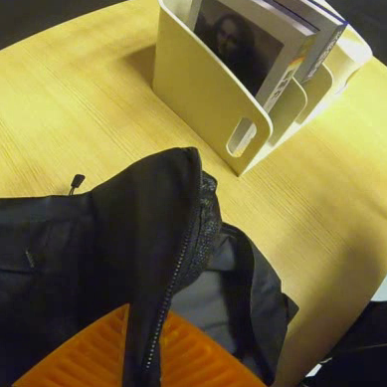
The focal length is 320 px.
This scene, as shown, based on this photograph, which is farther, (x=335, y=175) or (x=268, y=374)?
(x=335, y=175)

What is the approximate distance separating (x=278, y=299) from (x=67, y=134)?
0.386m

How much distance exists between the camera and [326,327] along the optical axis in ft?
1.330

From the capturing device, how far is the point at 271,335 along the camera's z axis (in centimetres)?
34.0

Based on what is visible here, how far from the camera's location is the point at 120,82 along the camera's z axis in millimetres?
490

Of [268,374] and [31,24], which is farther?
[31,24]

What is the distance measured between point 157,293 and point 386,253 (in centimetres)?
50.8

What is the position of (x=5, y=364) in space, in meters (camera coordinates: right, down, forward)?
(-0.195, 0.217, 0.255)

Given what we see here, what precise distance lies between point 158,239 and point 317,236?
15.00 inches

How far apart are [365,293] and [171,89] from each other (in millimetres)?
474

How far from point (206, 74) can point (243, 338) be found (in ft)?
1.196

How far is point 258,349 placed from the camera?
333 mm

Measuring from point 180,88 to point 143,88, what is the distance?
91mm

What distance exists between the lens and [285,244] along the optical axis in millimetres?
442

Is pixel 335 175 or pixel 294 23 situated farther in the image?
pixel 335 175

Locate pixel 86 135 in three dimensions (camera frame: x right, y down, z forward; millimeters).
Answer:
(-155, -96, 437)

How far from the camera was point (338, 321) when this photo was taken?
16.24 inches

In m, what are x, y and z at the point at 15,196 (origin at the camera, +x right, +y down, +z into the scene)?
(-0.236, 0.005, 0.378)

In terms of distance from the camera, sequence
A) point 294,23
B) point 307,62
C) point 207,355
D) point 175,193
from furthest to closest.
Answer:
point 307,62 > point 294,23 > point 175,193 > point 207,355

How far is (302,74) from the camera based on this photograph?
0.399 meters

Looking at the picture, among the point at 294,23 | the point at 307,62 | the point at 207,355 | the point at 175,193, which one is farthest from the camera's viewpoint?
the point at 307,62

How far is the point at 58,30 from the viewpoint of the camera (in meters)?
0.507

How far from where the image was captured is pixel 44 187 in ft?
1.288
